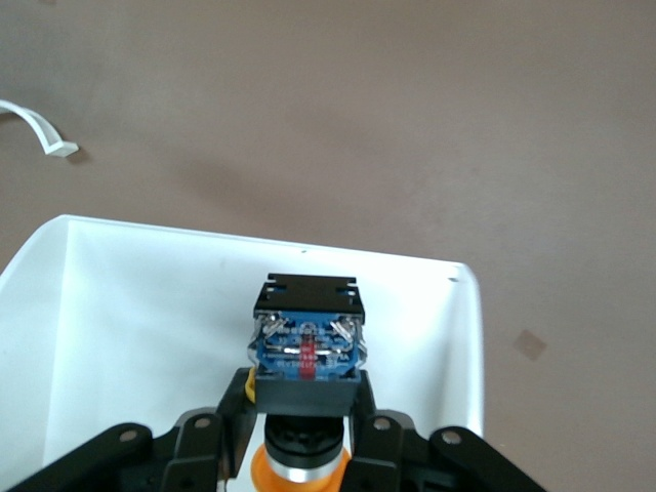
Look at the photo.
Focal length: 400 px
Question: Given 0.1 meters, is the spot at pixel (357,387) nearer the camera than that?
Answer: Nope.

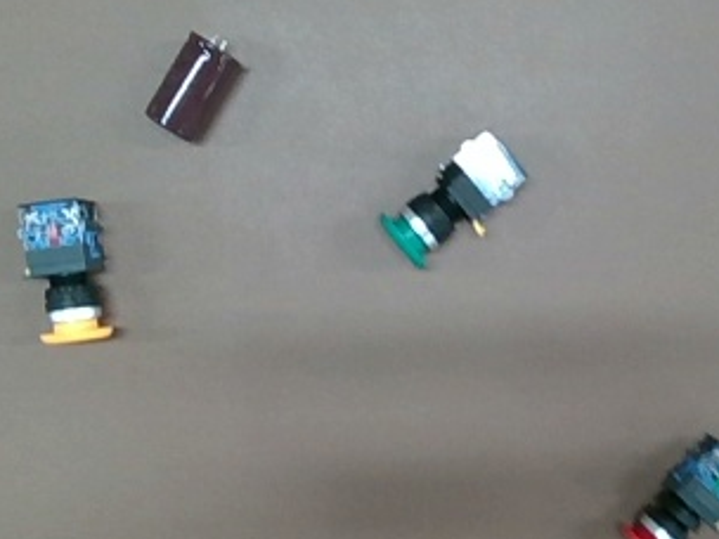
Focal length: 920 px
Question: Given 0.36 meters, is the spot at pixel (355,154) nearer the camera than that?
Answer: Nope.

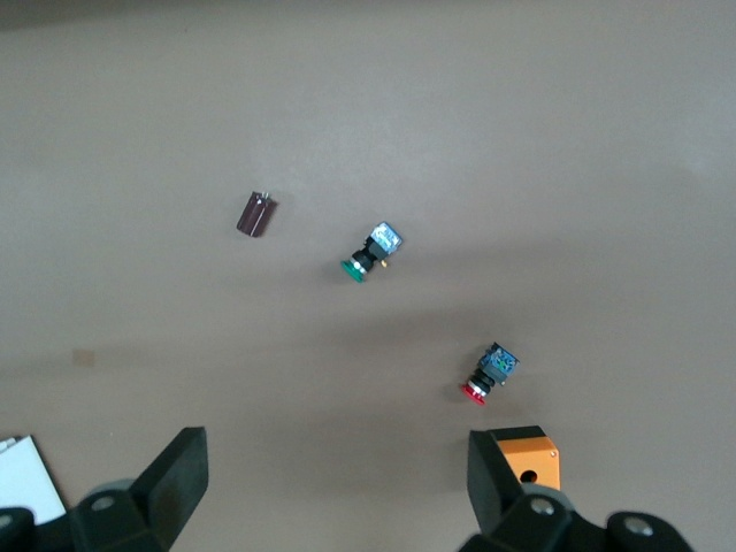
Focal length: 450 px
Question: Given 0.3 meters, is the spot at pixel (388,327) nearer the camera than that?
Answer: Nope.

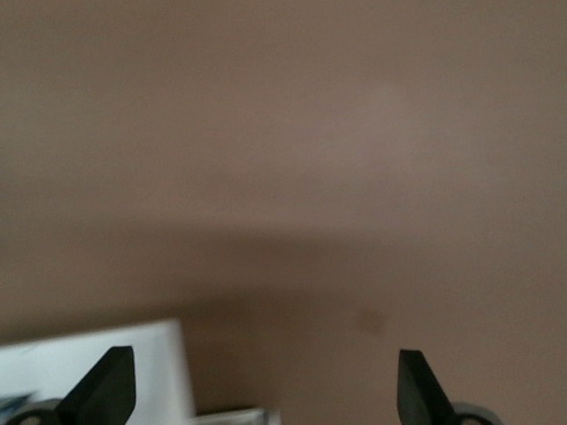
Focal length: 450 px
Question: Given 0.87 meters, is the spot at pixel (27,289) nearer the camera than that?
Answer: Yep.

